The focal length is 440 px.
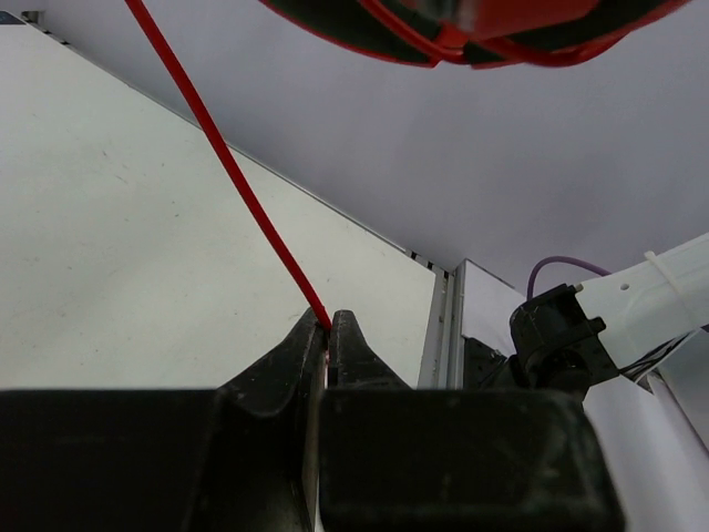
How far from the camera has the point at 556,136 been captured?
570mm

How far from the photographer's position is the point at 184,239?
1.406 feet

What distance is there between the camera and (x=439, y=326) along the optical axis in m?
0.546

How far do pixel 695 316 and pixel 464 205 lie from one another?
35.2 cm

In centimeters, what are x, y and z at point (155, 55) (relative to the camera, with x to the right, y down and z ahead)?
(-28.3, -31.7, 63.9)

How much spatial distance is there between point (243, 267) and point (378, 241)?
23.4 cm

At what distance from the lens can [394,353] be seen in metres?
0.455

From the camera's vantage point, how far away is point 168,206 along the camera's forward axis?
1.486 ft

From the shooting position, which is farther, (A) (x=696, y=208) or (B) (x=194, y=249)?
(A) (x=696, y=208)

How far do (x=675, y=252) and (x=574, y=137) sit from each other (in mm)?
277

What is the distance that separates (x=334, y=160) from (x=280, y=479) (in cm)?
62.3

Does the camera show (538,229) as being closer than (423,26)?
No

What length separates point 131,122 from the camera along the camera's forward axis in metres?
0.534

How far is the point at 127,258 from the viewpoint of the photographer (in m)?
0.376

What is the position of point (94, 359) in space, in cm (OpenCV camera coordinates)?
(-17.4, 6.2, 29.8)

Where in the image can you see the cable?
(238, 183)

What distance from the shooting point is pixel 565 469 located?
0.100ft

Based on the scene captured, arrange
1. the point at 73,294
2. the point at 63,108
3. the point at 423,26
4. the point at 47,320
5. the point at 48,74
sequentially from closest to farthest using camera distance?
the point at 423,26
the point at 47,320
the point at 73,294
the point at 63,108
the point at 48,74
